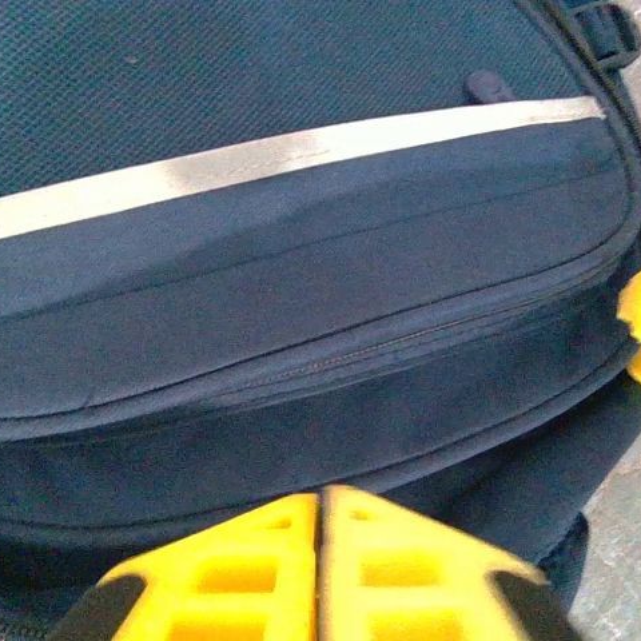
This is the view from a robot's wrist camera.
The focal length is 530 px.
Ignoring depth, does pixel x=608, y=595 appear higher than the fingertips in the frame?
No.
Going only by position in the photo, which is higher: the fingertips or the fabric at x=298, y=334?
The fabric at x=298, y=334.
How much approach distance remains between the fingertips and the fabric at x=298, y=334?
Around 5.1 cm.
